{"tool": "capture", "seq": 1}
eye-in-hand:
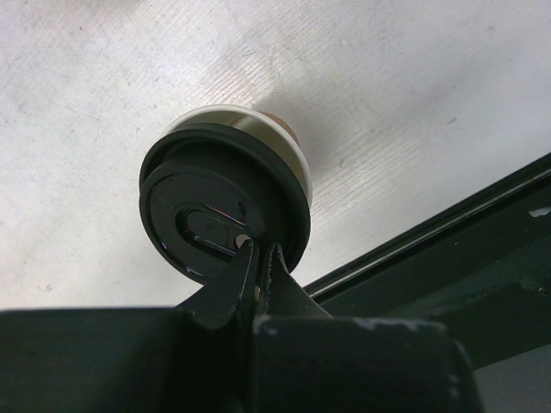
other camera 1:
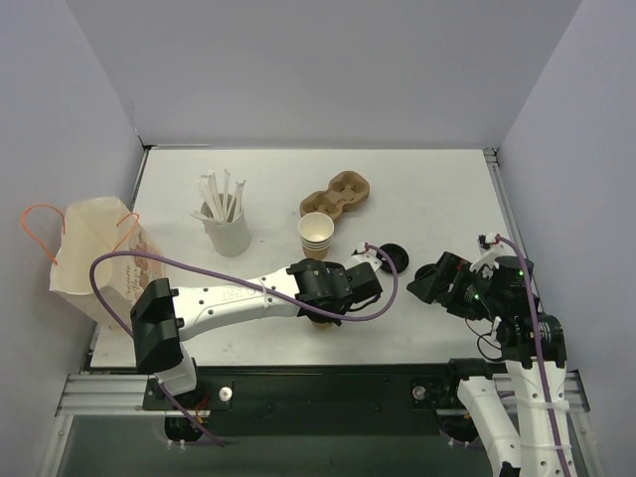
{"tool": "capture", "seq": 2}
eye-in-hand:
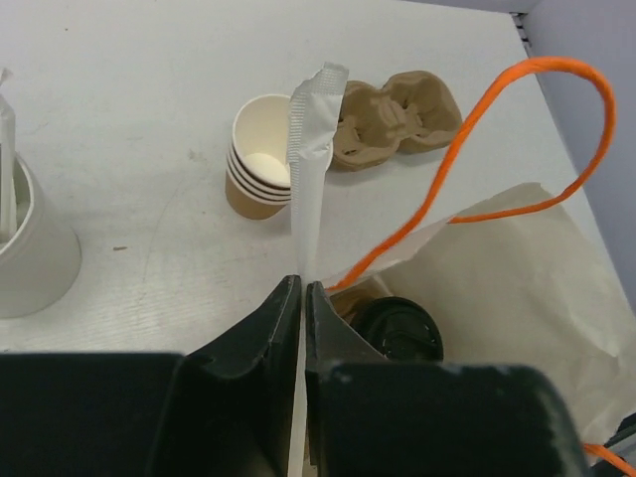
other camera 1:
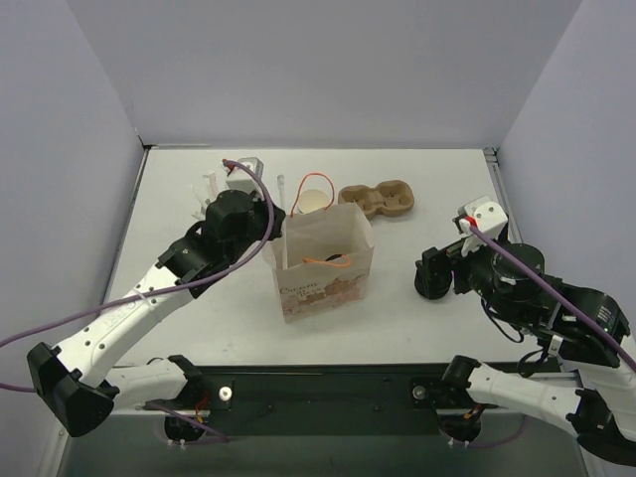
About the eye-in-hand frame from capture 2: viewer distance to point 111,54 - 44 centimeters
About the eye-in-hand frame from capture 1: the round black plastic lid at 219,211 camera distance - 15 centimeters
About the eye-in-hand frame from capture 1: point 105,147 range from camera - 28 centimeters
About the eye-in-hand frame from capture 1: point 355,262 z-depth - 29 centimeters
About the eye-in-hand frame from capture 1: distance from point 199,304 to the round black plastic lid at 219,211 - 8 centimeters
